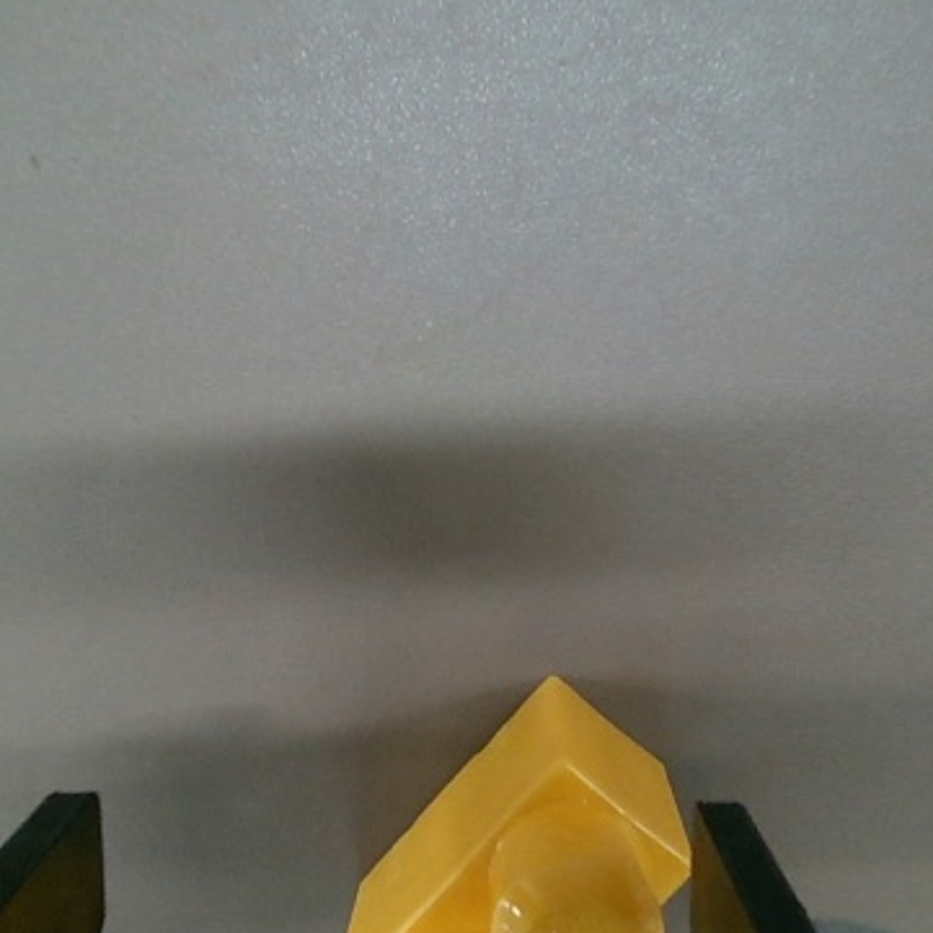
The small orange-yellow plastic block within 5 centimeters of the fingers' ends? Write 1 for yes and 0 for no.
Answer:
1
